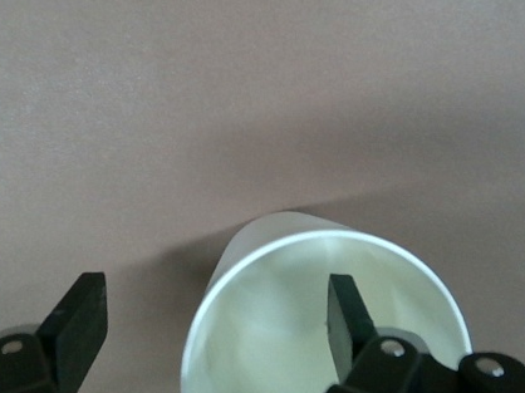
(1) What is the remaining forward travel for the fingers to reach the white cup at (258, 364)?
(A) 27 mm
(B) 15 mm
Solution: A
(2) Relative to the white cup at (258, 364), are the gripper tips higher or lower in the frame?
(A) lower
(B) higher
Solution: B
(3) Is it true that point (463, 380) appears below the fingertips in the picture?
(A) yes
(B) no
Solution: A
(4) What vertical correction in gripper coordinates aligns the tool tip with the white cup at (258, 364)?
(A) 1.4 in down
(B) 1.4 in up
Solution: A
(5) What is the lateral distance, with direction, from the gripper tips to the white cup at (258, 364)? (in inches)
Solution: 0.6 in right
